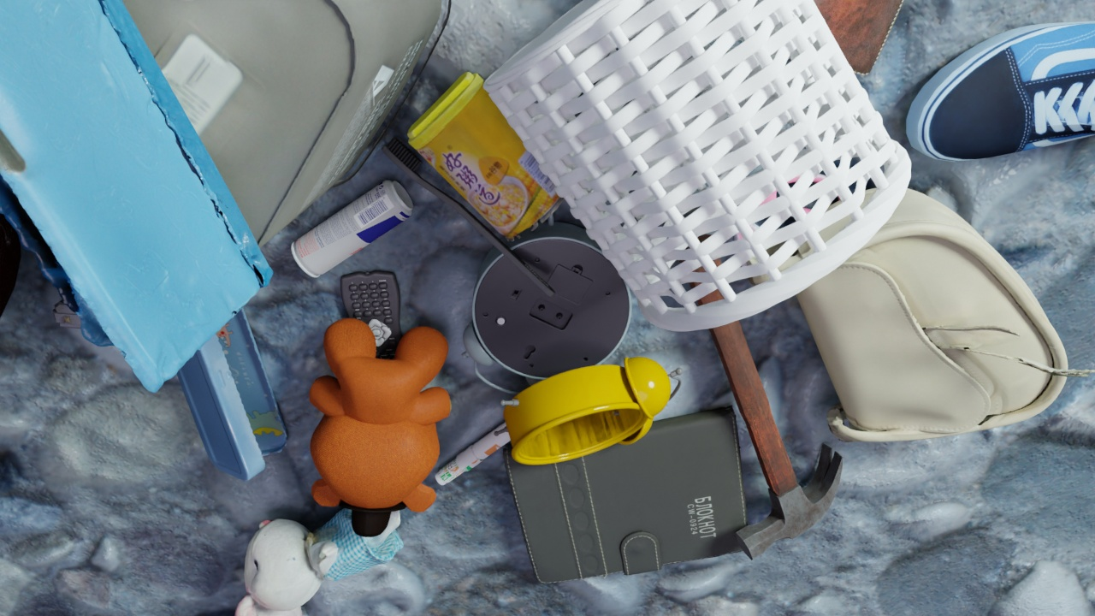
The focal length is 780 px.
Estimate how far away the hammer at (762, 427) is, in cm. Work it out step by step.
Edge pixels: (729, 322), (760, 555)
Actual span parallel to the image plane ≈ 19.8 cm
Span in pixels = √((760 - 729)² + (555 - 322)²) = 235 px
Depth = focal length × actual span / span in pixels = 780 × 19.8 / 235 = 65.7 cm
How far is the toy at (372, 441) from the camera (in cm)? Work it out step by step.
Edge pixels: (402, 335), (380, 532)
Actual span parallel to the image plane ≈ 16.0 cm
Span in pixels = √((402 - 380)² + (532 - 335)²) = 198 px
Depth = focal length × actual span / span in pixels = 780 × 16.0 / 198 = 63.0 cm
